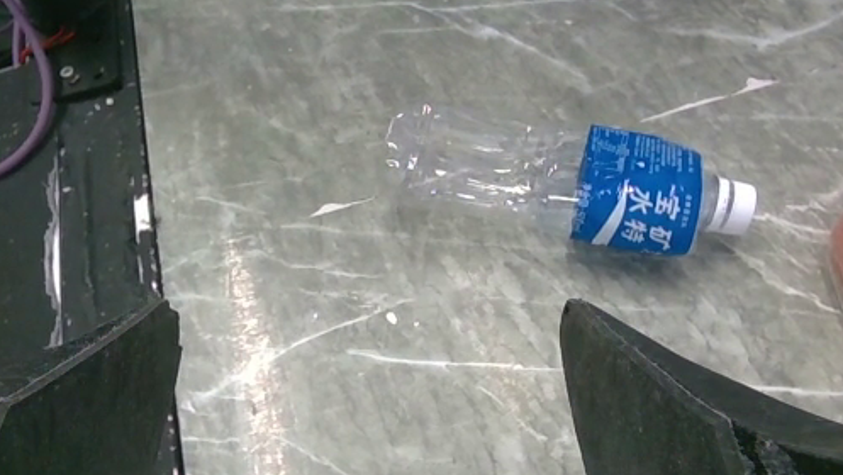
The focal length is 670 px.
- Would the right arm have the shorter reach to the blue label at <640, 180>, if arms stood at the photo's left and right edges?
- yes
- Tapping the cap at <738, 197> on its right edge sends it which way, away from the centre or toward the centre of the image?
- toward the centre
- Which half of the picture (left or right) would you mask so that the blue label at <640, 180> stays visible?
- left
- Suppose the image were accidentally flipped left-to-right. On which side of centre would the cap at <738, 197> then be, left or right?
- left
